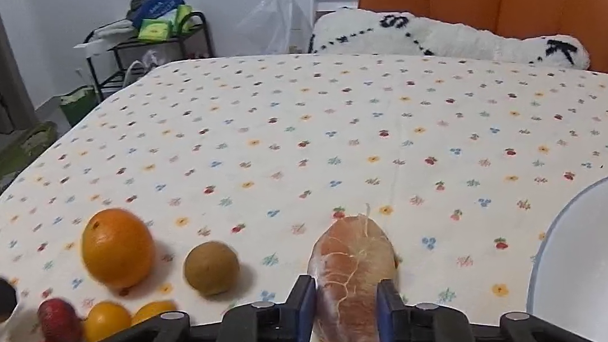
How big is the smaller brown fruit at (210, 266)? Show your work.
True size ≈ 2.5 cm
Edges: (204, 242), (219, 295)
Size in pixels = √((219 − 204)² + (295 − 242)²) = 55 px
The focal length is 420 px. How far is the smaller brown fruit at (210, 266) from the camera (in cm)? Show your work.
Depth = focal length × true size / size in pixels = 420 × 2.5 / 55 = 19.1 cm
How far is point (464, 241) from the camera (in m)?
0.205
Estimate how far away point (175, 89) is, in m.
0.390
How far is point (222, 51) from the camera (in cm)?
178.5
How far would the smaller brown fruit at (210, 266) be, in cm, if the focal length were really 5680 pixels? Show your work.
Depth = focal length × true size / size in pixels = 5680 × 2.5 / 55 = 258.2 cm
